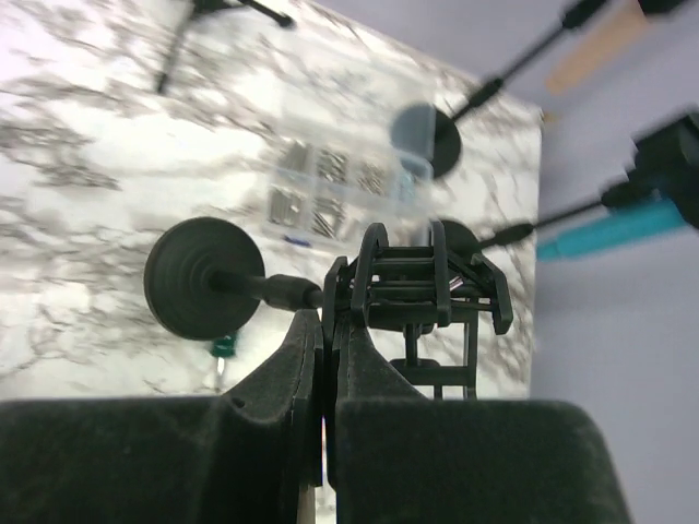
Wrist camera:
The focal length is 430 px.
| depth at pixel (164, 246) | 35.5 cm. |
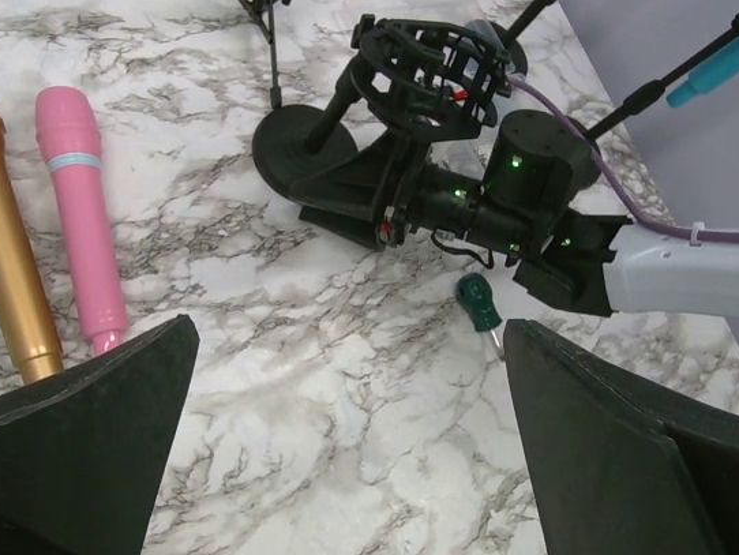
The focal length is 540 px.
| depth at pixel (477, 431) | 52.1 cm. |
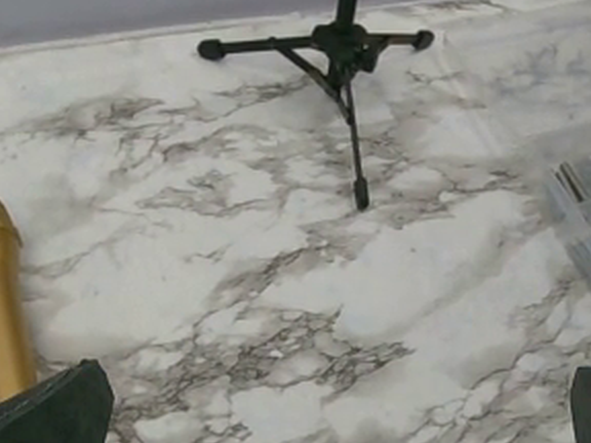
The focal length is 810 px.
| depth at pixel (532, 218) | 60.7 cm. |
